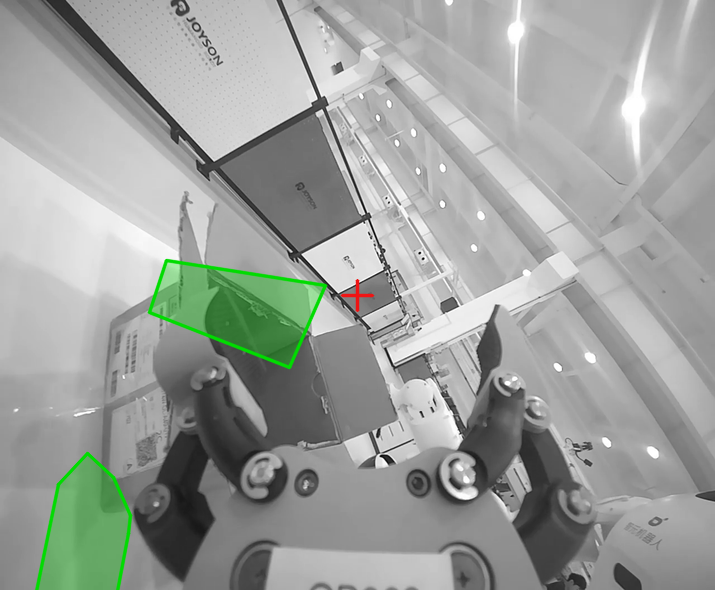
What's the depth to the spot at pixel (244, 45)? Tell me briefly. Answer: The spot at pixel (244, 45) sits 1.60 m from the camera.
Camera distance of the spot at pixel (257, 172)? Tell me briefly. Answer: The spot at pixel (257, 172) sits 2.35 m from the camera.
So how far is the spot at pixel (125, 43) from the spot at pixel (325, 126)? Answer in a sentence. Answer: The spot at pixel (125, 43) and the spot at pixel (325, 126) sit about 1.37 m from each other.
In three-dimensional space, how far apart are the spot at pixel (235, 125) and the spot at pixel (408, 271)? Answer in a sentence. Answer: Taking depth into account, the spot at pixel (235, 125) and the spot at pixel (408, 271) are 5.37 m apart.
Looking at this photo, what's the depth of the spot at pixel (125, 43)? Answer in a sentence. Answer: From the lens, the spot at pixel (125, 43) is about 1.38 m away.
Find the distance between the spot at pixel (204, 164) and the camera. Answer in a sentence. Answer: Measured from the camera, the spot at pixel (204, 164) is 2.15 m away.
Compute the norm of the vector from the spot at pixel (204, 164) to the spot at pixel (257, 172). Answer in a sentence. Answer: The 3D distance between the spot at pixel (204, 164) and the spot at pixel (257, 172) comes to 0.43 m.
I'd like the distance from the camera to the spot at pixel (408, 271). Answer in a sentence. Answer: The distance from the camera to the spot at pixel (408, 271) is 6.86 m.
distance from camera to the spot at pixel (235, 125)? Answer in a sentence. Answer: The camera depth at the spot at pixel (235, 125) is 1.98 m.
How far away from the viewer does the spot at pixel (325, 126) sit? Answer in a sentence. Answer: The camera depth at the spot at pixel (325, 126) is 2.24 m.
